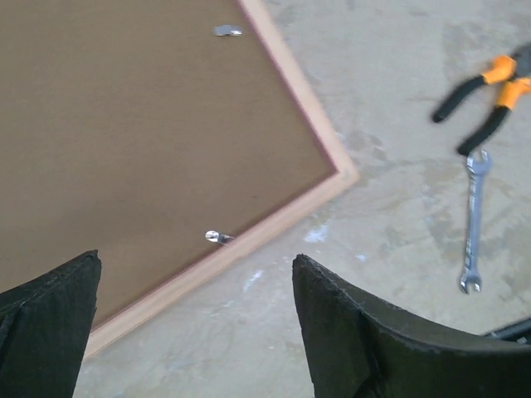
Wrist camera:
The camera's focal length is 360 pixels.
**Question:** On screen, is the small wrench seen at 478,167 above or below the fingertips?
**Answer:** above

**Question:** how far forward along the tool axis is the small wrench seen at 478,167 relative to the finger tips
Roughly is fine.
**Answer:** around 0.17m

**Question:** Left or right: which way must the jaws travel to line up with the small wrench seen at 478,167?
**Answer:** right

